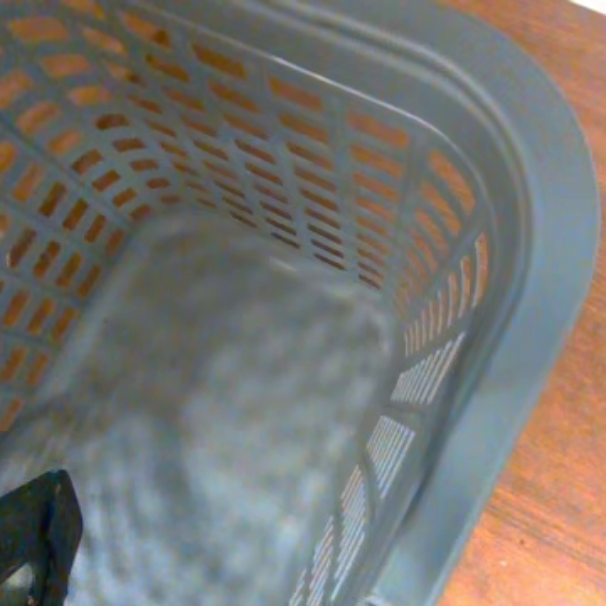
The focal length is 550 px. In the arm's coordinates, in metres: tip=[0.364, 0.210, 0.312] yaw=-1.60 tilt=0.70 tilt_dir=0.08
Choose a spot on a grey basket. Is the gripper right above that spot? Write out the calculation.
Grey basket: pixel (347, 123)
Going straight down, the gripper lands at: (387, 452)
Error right in the image: about -0.010 m
Error up in the image: about 0.127 m
Image right, in the arm's axes = (cos(yaw), sin(yaw)) = (cos(-1.60), sin(-1.60)) = (-0.029, -1.000)
Image up, in the arm's axes = (-sin(yaw), cos(yaw)) = (1.000, -0.029)
Move = error right * image right + error up * image up = -0.010 * (-0.029, -1.000) + 0.127 * (1.000, -0.029) = (0.127, 0.006) m
Target = tip + move = (0.364, 0.210) + (0.127, 0.006) = (0.491, 0.216) m
Distance to move = sqrt(0.127^2 + 0.006^2) = 0.127 m
Lined up (within 0.02 m)? 0.127 >= 0.02, so no
